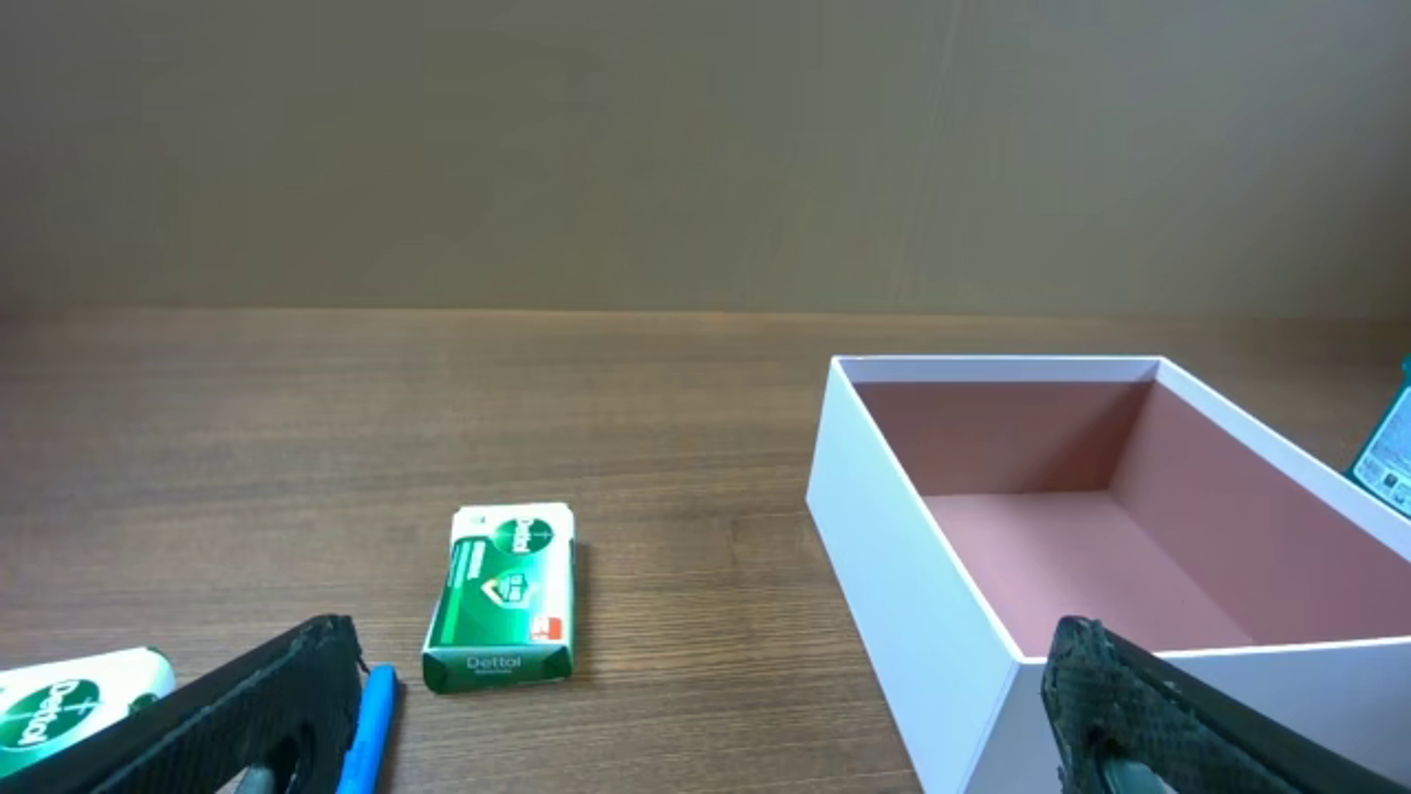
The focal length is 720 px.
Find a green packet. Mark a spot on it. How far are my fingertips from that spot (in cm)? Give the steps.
Where the fingertips would meet: at (699, 651), depth ≈ 9.5 cm
Green packet: at (497, 642), depth ≈ 27.8 cm
Forward = object depth - fingertip depth = 27.8 - 9.5 = 18.3 cm
Right of the fingertips ≈ -8.0 cm
Down from the fingertips ≈ 6.1 cm
Straight-line distance = sqrt(forward^2 + right^2 + down^2) = sqrt(18.3^2 + (-8.0)^2 + 6.1^2) = 20.9 cm
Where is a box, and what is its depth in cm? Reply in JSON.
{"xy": [1041, 488], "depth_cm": 42.6}
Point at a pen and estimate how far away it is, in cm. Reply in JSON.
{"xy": [380, 693], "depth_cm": 27.1}
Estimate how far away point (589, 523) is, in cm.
38.0
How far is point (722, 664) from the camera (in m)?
0.306
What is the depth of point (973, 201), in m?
0.608
